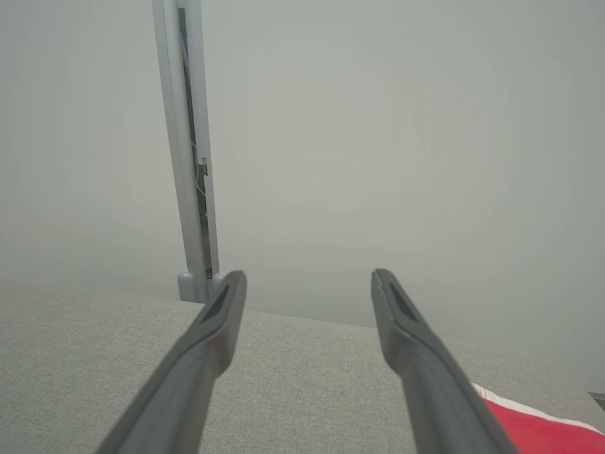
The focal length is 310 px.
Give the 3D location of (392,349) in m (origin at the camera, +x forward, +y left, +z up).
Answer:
(0.081, -0.024, -0.033)

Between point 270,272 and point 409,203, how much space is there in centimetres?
32.2

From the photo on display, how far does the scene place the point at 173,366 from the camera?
2.62 inches

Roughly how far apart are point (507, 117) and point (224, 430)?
0.581 m

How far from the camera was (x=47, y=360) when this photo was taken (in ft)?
0.967

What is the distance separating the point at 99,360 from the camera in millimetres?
301

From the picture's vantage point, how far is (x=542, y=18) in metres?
0.451

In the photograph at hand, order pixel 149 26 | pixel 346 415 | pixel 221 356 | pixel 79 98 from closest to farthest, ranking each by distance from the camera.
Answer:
pixel 221 356 → pixel 346 415 → pixel 149 26 → pixel 79 98

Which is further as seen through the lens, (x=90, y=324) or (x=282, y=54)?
(x=282, y=54)

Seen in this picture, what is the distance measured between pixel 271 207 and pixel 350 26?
327 millimetres

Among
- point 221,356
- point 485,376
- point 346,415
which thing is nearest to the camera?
point 221,356

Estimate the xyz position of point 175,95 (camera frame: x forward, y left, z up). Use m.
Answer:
(0.569, 0.225, 0.232)

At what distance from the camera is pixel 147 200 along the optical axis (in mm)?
651

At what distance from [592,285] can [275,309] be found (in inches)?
25.47

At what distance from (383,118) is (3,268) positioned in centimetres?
100.2

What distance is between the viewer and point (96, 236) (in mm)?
704

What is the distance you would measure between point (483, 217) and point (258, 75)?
46.7 cm

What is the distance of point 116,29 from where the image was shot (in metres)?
0.536

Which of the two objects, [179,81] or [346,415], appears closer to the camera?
[346,415]

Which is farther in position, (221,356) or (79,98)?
(79,98)

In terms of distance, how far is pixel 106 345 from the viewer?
1.059ft

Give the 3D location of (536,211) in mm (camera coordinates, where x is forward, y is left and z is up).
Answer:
(543, -414, 28)

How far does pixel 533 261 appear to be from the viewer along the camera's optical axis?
0.575 m
